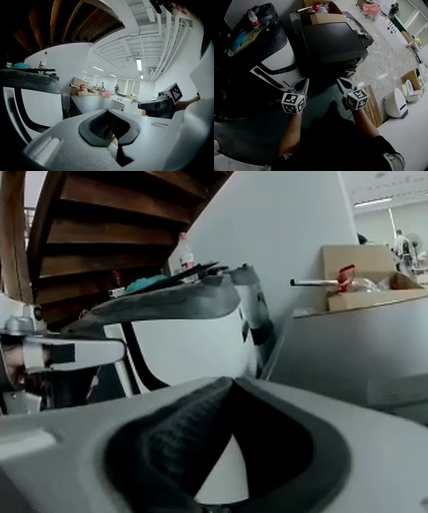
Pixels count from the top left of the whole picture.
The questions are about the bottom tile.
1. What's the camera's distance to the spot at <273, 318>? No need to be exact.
approx. 180 centimeters
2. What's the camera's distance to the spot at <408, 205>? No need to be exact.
approx. 340 centimeters
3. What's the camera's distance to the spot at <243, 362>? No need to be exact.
approx. 71 centimeters
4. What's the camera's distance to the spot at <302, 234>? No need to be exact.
approx. 140 centimeters
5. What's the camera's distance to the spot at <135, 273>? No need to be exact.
approx. 191 centimeters
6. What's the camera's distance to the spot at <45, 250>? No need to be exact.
approx. 95 centimeters
